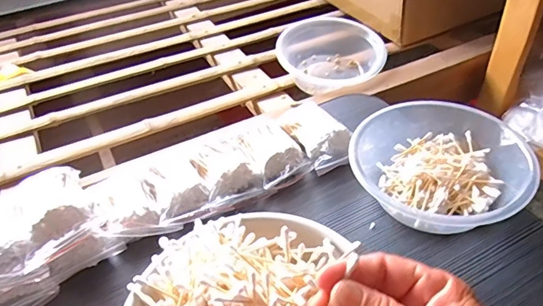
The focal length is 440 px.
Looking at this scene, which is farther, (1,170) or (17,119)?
(17,119)

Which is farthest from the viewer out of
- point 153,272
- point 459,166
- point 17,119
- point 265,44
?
point 265,44

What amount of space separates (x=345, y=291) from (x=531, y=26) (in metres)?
0.514

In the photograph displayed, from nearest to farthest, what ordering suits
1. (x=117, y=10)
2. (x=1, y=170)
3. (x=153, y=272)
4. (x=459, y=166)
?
(x=153, y=272) < (x=459, y=166) < (x=1, y=170) < (x=117, y=10)

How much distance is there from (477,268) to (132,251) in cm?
33.2

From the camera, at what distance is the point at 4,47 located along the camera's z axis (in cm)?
88.8

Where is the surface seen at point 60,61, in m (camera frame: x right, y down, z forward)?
(-0.393, -0.170, 0.824)

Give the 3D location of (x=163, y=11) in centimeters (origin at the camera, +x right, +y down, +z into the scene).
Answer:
(-23.8, -31.0, 97.2)

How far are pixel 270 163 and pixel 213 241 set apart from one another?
0.156m

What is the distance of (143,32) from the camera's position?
2.970 ft

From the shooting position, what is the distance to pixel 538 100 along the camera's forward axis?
24.69 inches

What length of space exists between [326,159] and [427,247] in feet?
0.447

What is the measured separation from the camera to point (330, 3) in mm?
922

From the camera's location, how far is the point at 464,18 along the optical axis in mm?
728

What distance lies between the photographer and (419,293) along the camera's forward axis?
0.248 meters

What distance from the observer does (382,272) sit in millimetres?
252

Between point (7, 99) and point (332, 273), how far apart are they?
717 millimetres

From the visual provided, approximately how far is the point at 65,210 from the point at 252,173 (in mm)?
189

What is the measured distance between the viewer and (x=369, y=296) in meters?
0.235

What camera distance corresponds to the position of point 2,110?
73.2 centimetres

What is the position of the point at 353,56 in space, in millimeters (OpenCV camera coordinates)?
(139, -163, 751)

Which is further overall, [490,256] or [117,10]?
[117,10]

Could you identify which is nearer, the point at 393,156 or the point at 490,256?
the point at 490,256
